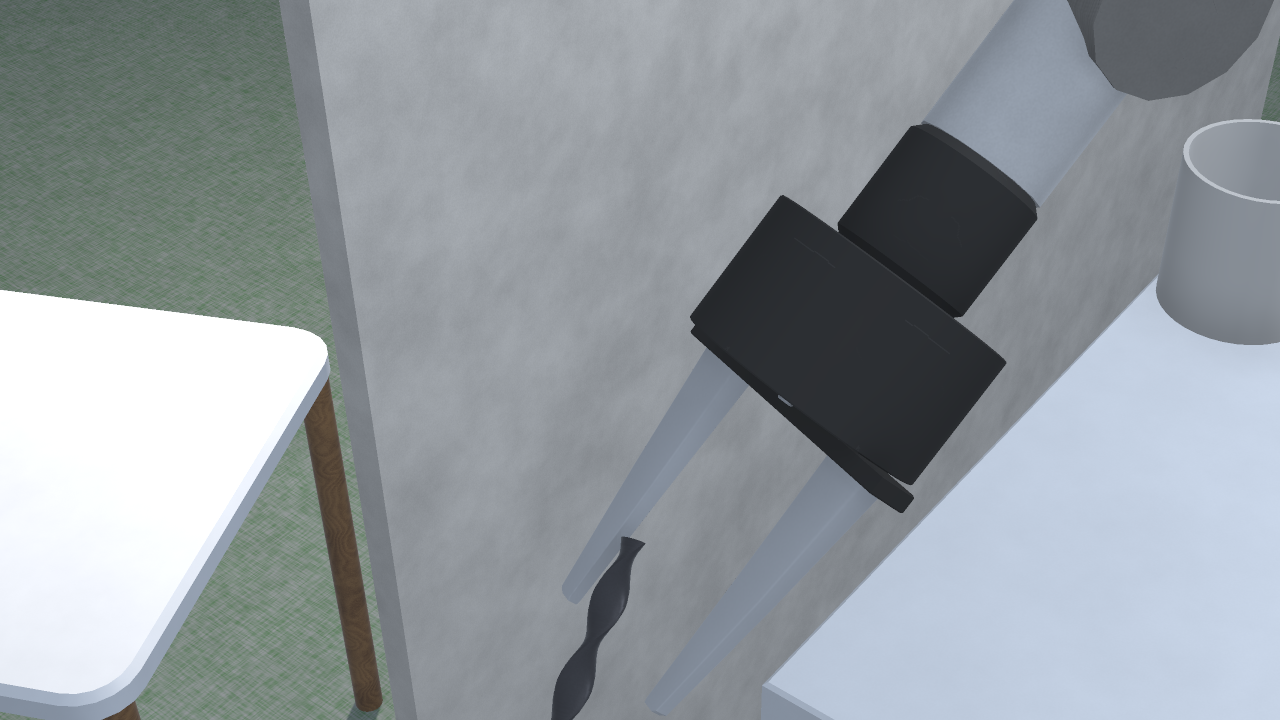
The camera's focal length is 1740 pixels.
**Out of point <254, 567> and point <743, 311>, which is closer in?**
point <743, 311>

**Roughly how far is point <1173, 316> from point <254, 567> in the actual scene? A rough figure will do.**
123 cm

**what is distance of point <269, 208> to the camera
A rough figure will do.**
253 cm

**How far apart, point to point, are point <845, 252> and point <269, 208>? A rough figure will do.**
215 cm

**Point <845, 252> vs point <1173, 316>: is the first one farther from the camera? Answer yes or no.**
no

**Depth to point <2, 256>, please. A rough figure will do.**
245 cm

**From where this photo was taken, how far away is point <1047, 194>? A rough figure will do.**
49 cm

